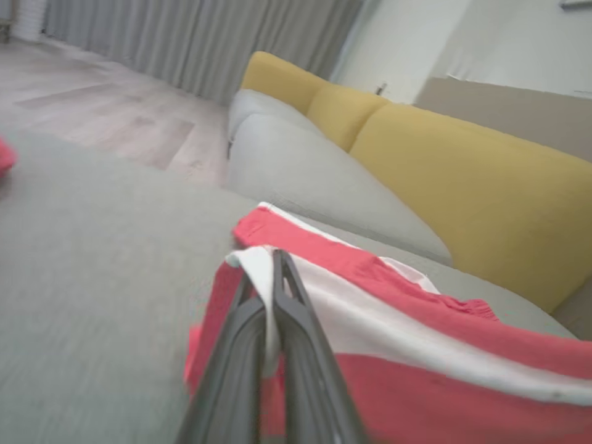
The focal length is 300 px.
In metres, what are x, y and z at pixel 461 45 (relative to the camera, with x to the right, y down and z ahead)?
(0.930, -0.993, 1.790)

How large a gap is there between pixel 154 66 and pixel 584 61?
3460mm

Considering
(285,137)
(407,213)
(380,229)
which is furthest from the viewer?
(285,137)

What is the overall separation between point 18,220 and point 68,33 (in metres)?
3.927

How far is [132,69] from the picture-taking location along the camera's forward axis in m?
3.062

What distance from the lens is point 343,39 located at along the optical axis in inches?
134.53

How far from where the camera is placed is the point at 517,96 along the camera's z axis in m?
1.268

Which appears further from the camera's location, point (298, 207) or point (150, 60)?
point (150, 60)

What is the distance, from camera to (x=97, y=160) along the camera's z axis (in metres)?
0.343

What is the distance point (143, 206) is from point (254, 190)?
0.430m

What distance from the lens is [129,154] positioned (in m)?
1.281

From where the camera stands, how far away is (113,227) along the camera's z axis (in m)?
0.244

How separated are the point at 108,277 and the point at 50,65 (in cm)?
261.8

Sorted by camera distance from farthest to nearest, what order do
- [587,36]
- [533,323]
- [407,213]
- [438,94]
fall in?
[438,94] > [587,36] > [407,213] > [533,323]

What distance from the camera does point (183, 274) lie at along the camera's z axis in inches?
9.13

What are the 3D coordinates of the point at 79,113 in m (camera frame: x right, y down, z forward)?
(-1.096, -0.554, 1.441)

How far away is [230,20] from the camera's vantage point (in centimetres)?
314.0

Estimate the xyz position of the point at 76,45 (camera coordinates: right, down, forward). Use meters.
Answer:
(-2.270, -1.842, 2.936)

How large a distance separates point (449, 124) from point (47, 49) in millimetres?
3074

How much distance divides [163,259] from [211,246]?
53 mm

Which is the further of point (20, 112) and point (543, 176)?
point (20, 112)

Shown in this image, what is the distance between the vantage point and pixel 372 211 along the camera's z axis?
75.8 centimetres

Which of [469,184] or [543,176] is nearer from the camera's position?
[543,176]
